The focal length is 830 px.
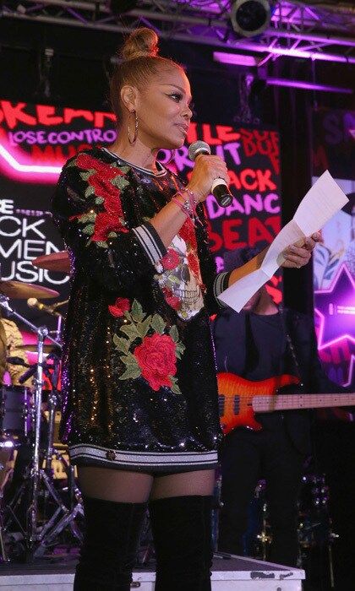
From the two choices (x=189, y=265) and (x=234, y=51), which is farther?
(x=234, y=51)

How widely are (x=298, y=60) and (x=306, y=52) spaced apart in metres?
0.43

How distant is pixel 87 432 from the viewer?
173 cm

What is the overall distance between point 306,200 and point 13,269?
439 centimetres

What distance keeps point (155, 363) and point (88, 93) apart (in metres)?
5.33

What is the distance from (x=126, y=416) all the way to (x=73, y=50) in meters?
5.51

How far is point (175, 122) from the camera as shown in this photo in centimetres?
196

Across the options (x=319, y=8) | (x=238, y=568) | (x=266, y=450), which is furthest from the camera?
(x=319, y=8)

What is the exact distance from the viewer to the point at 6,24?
668 cm

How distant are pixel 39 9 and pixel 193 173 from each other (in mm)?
5098

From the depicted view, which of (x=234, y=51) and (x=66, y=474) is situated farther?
(x=234, y=51)

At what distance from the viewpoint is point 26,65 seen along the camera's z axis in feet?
21.9

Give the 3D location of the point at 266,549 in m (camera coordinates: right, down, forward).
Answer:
(0.54, 1.53, 4.98)

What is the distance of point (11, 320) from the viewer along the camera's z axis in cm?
593

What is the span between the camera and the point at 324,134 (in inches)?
279

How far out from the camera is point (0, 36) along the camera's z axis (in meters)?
6.59

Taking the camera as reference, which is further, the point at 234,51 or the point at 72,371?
the point at 234,51

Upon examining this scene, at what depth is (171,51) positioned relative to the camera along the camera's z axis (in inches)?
271

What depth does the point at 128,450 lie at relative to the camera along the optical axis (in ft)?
5.61

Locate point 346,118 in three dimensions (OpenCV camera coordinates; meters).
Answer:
(1.47, -1.54, 7.20)

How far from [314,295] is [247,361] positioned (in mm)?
2331

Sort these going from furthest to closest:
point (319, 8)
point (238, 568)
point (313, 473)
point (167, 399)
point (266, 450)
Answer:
1. point (319, 8)
2. point (313, 473)
3. point (266, 450)
4. point (238, 568)
5. point (167, 399)

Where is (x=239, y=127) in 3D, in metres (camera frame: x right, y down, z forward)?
(0.50, -1.36, 6.66)
